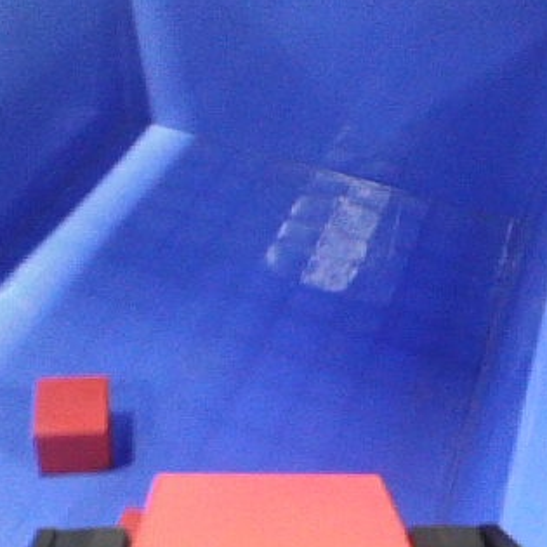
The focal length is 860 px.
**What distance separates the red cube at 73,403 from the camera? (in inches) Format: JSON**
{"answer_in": 16.5}

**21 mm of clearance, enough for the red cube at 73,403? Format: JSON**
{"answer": false}

